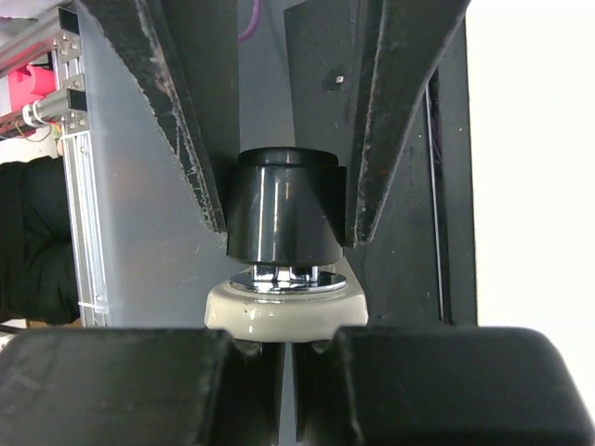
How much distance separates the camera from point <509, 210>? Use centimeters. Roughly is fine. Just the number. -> 29
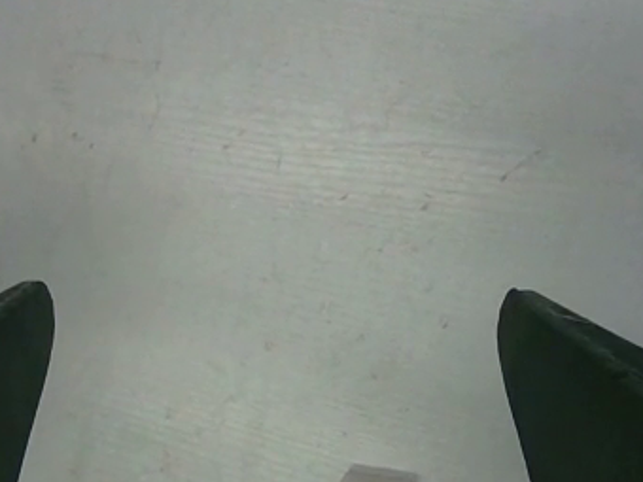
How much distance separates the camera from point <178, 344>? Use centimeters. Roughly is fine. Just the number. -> 36
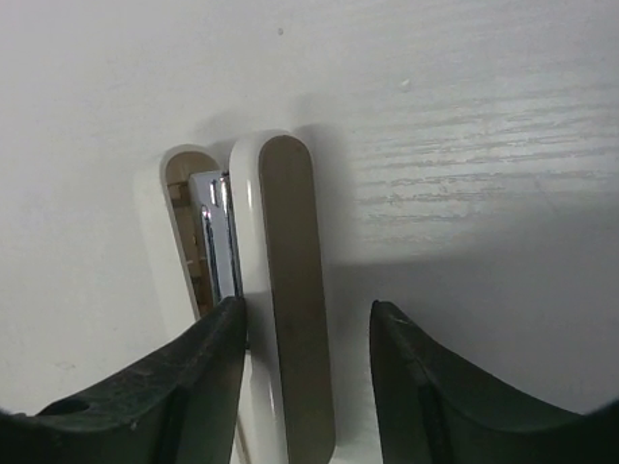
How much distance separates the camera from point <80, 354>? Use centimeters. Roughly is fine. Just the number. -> 24
